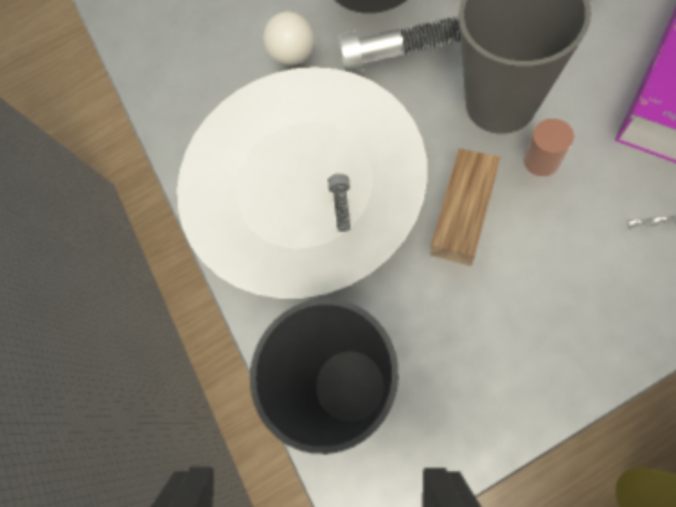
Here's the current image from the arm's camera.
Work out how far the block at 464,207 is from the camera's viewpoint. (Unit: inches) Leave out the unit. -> 13.2
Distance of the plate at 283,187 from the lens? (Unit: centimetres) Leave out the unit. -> 38.0
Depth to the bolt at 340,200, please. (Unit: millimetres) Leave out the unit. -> 355
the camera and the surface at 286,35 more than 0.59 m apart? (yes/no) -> no
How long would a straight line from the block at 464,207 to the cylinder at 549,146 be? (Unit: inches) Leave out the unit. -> 2.6
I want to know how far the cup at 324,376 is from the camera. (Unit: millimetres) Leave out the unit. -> 334
